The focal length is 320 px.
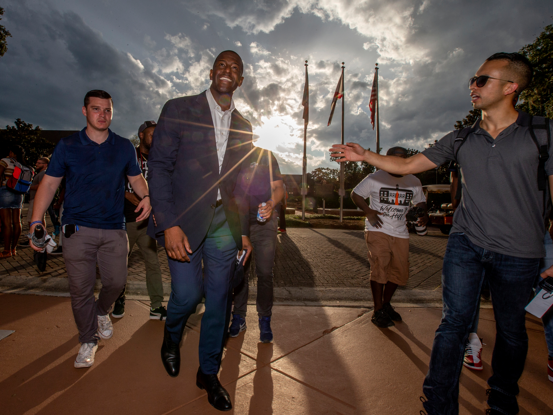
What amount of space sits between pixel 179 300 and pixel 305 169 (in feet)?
52.3

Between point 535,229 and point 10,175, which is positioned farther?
point 10,175

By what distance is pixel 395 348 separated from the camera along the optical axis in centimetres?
293

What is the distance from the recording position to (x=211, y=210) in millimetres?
2064

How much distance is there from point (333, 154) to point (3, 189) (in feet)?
22.2

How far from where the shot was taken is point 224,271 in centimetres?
216

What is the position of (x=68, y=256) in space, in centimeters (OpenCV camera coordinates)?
(-164, 38, 246)

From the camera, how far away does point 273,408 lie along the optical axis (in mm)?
2059

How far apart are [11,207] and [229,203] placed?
609 cm

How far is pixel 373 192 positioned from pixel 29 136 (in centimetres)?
4010

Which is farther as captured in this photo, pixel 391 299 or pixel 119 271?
pixel 391 299

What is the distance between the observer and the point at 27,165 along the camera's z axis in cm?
632

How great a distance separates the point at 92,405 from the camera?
1988 millimetres

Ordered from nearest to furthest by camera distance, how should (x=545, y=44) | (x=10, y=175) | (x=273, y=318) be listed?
1. (x=273, y=318)
2. (x=10, y=175)
3. (x=545, y=44)

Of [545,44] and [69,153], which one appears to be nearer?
[69,153]

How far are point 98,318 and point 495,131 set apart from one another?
3512 millimetres

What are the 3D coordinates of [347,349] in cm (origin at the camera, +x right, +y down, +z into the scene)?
(64, 128, 287)

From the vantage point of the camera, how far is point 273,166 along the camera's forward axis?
3401 millimetres

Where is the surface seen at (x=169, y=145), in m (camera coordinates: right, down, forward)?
(-0.70, -0.41, 2.04)

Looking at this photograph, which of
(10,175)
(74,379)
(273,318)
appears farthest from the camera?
(10,175)

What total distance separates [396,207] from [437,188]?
19462 mm

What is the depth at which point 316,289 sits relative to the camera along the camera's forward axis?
455cm

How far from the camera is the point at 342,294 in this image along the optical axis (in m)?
4.38
